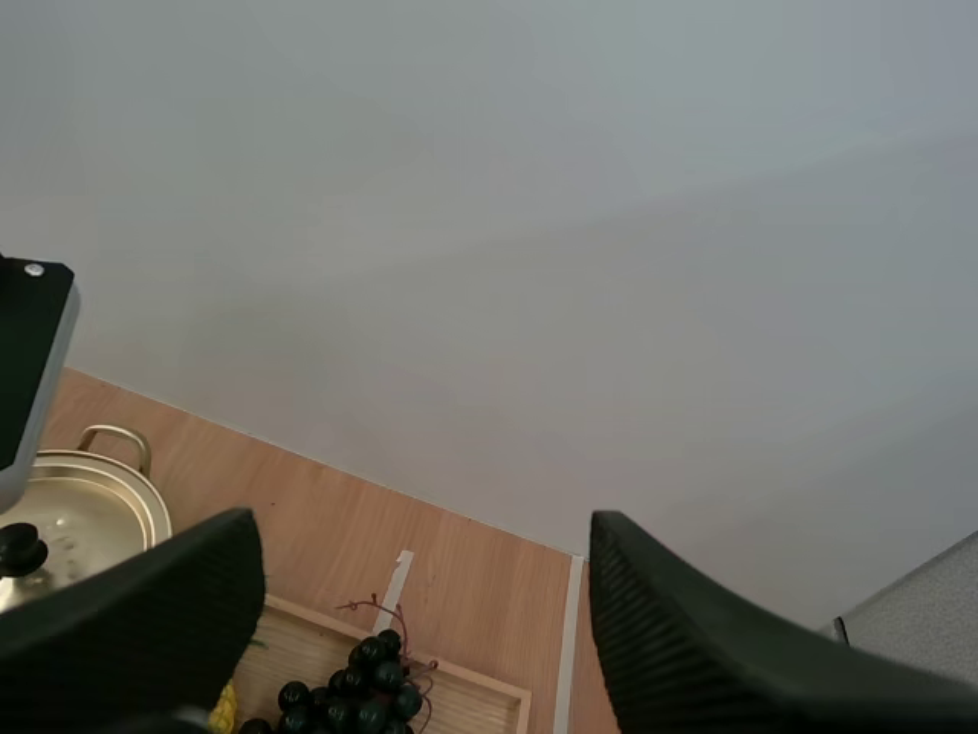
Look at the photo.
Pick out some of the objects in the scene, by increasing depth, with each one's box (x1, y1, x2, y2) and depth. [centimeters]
- gold metal pot: [0, 425, 173, 612], 41.6 cm
- dark grape bunch: [238, 607, 437, 734], 41.6 cm
- wooden tray: [234, 596, 530, 734], 45.4 cm

